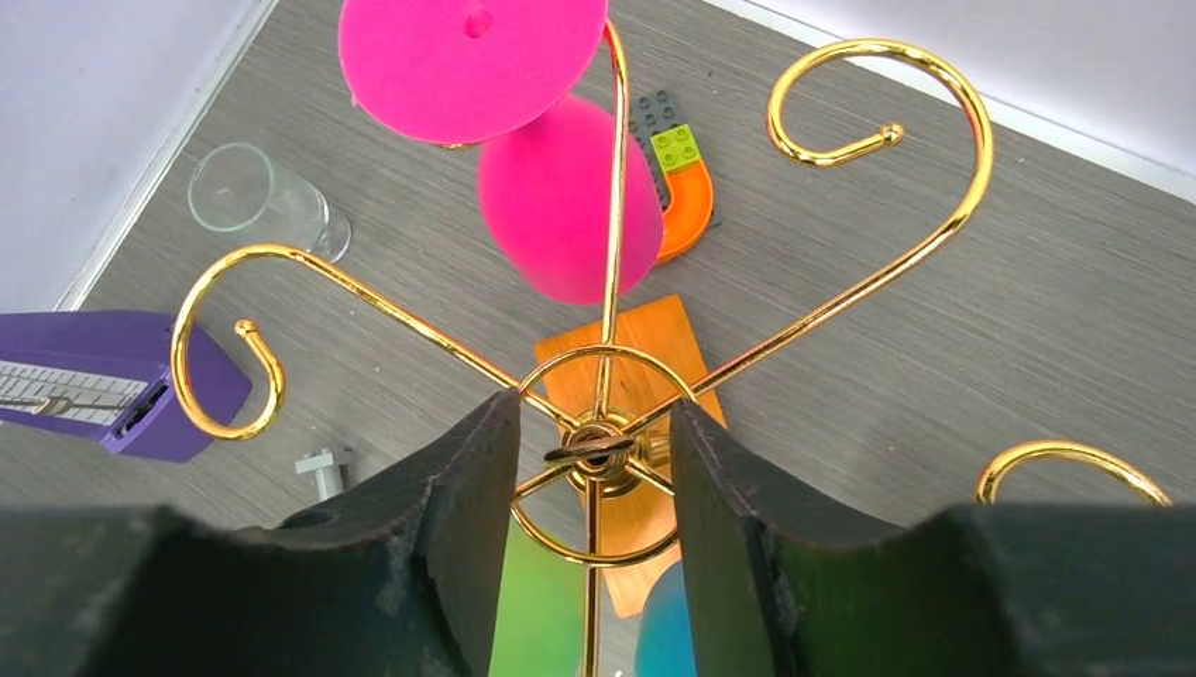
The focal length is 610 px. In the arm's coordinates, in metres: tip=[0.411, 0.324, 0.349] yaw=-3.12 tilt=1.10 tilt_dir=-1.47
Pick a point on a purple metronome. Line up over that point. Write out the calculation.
Purple metronome: pixel (85, 360)
Going straight down, the gripper lands at: (657, 454)
Error right in the image ≈ -0.384 m
Error up in the image ≈ 0.056 m
Image right, in the arm's axes = (cos(yaw), sin(yaw)) = (cos(-3.12), sin(-3.12)) = (-1.000, -0.022)
Image up, in the arm's axes = (-sin(yaw), cos(yaw)) = (0.022, -1.000)
Move = error right * image right + error up * image up = -0.384 * (-1.000, -0.022) + 0.056 * (0.022, -1.000) = (0.385, -0.048) m
Goal = tip + move = (0.411, 0.324) + (0.385, -0.048) = (0.796, 0.276) m
Distance to move = sqrt(0.385^2 + (-0.048)^2) = 0.388 m
Lined up before the move (within 0.02 m)? 0.388 >= 0.02, so no
